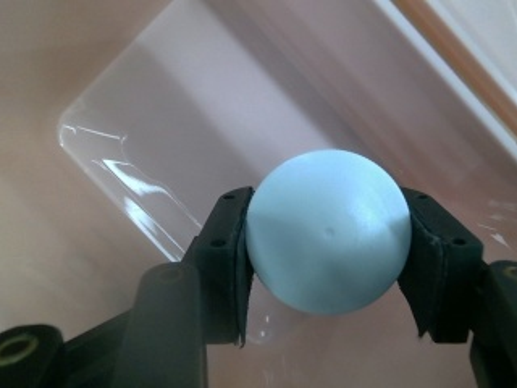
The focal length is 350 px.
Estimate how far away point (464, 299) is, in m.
0.074
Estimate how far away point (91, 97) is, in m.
0.219
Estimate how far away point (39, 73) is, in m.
0.184
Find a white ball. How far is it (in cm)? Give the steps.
Position in the image: (327, 219)
Endpoints: (246, 231), (411, 231)
Size in pixels = 411 - 246 = 165 px
Actual size ≈ 4.1 cm
Depth = focal length * actual size / size in pixels = 350 * 4.1 / 165 = 8.7 cm
